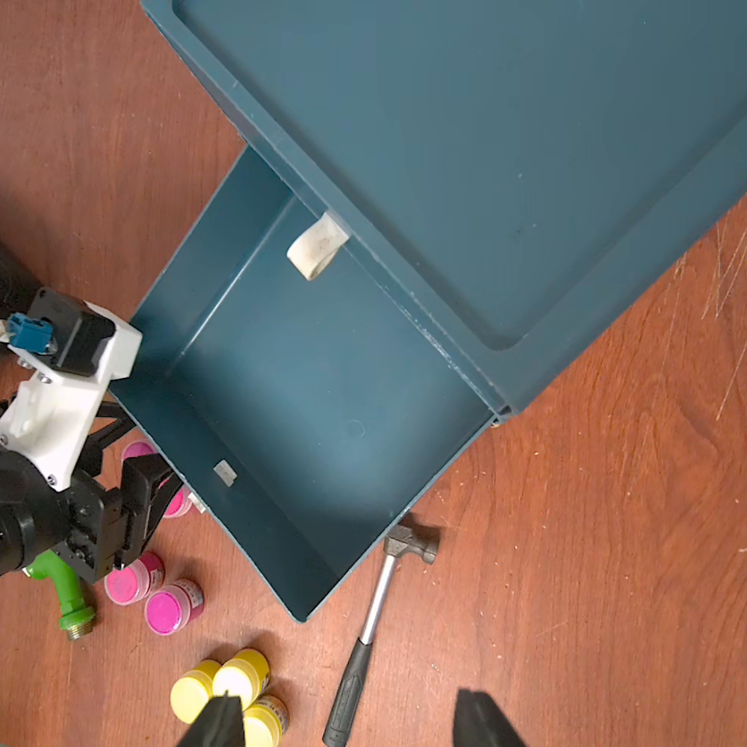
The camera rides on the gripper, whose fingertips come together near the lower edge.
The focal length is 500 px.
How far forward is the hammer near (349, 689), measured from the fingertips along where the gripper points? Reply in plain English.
Along where the gripper points, the separation between its tips and the hammer near (349, 689) is 0.194 metres.
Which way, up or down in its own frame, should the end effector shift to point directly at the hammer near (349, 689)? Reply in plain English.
For pointing at the hammer near (349, 689), the required vertical shift in the end effector's frame is down.
